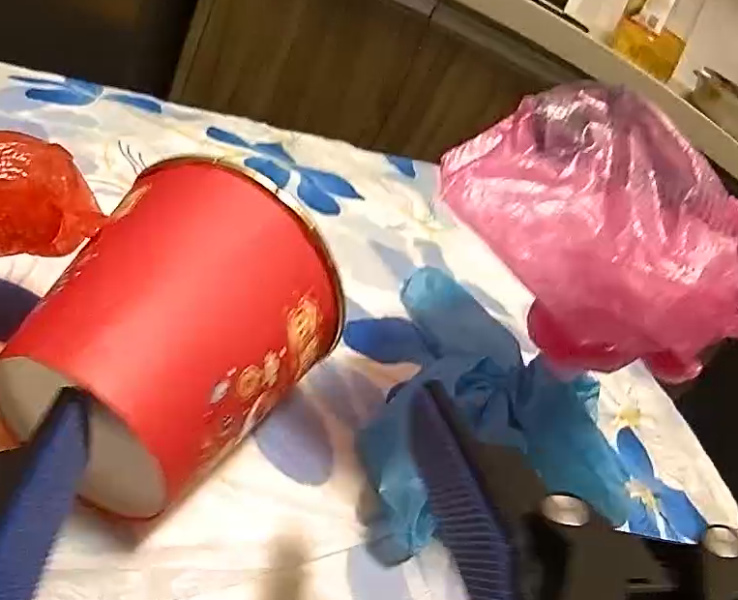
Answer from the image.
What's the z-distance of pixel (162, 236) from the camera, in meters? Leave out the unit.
0.123

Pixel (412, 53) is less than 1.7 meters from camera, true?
Yes

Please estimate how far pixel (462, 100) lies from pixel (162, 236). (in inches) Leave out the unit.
29.8

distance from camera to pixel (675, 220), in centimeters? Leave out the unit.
13.9

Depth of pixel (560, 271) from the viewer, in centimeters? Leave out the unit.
13.7

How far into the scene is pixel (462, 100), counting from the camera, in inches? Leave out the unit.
31.8

